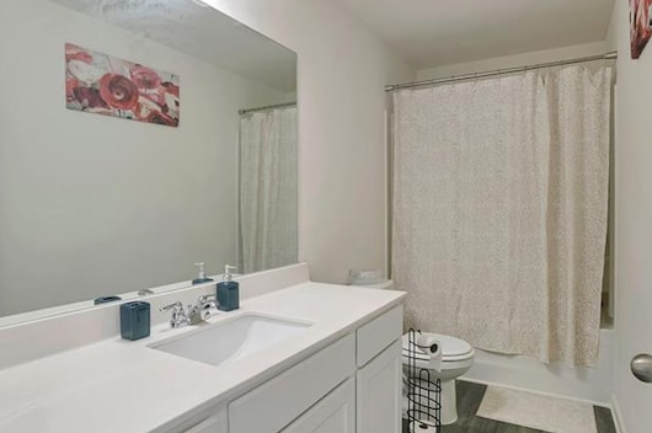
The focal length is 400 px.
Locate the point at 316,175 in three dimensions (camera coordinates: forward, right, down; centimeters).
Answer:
(217, -5, -23)

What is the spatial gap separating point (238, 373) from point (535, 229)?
6.99ft

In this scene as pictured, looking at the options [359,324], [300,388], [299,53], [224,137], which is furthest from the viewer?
[299,53]

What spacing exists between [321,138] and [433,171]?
3.18 ft

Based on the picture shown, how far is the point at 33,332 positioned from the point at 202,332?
43 cm

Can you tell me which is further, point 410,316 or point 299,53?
point 410,316

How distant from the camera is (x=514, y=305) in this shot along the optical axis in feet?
8.18

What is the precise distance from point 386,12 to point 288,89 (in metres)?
1.01

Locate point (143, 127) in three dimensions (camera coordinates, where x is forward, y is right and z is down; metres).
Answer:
(1.39, -0.62, -0.30)

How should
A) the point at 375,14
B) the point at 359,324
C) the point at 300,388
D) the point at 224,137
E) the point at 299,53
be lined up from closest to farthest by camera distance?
the point at 300,388 → the point at 359,324 → the point at 224,137 → the point at 299,53 → the point at 375,14

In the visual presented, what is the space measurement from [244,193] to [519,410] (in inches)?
77.9

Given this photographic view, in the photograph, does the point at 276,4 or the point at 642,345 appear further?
the point at 276,4

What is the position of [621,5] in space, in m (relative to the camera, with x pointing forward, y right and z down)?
(1.95, 1.54, -1.10)

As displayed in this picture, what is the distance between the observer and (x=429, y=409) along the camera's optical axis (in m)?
2.10

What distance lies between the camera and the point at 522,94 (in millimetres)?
2446

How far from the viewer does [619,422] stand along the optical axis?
1981mm

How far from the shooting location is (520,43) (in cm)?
287

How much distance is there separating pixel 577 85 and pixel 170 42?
88.8 inches

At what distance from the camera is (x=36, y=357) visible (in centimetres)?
107

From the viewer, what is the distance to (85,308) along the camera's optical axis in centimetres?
119

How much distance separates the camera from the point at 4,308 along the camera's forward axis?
3.50 ft

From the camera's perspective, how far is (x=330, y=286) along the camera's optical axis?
6.32 feet

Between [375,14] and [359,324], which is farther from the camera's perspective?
[375,14]
